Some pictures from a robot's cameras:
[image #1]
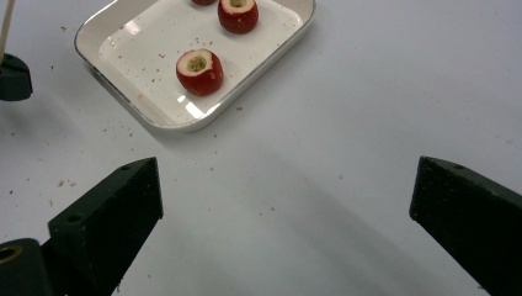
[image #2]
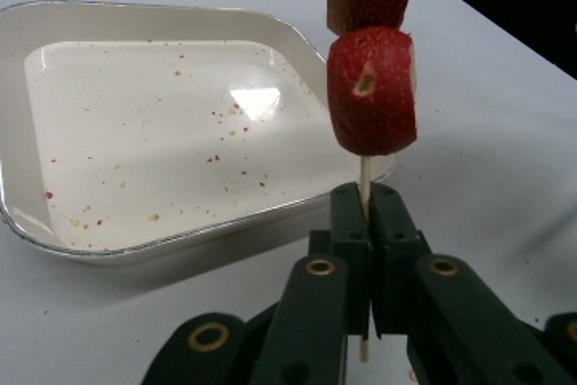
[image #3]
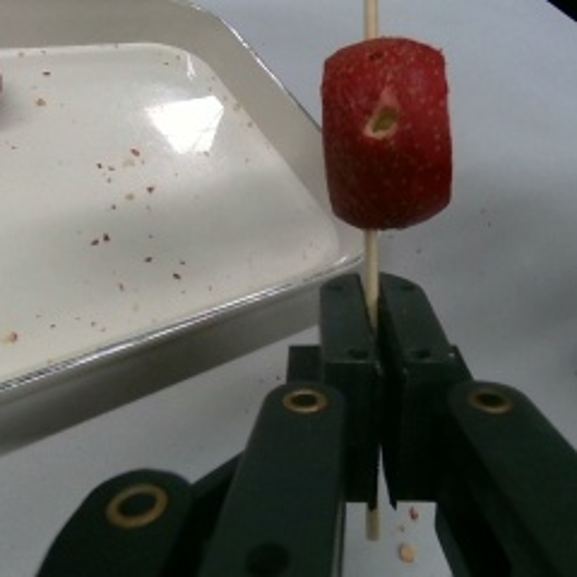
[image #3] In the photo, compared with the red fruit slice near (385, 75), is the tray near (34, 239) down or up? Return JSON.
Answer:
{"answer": "down"}
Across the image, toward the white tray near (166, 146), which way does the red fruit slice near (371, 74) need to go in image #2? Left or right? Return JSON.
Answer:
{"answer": "left"}
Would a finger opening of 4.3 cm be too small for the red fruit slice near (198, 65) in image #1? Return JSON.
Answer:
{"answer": false}
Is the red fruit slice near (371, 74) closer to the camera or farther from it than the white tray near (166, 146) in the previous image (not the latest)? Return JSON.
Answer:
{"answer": "closer"}
